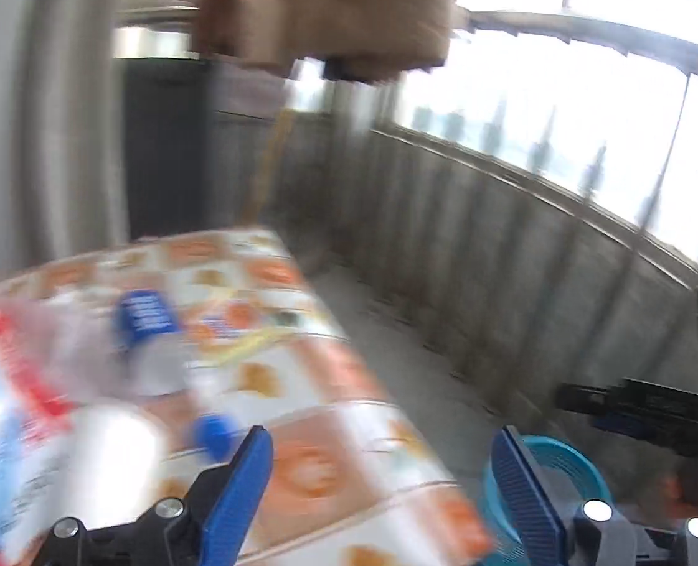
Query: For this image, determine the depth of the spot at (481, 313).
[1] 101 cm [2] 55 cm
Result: [1] 101 cm
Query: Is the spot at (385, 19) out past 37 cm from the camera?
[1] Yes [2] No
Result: [1] Yes
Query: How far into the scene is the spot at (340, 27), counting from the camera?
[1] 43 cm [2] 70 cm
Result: [2] 70 cm
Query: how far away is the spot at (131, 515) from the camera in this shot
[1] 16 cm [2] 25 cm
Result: [1] 16 cm
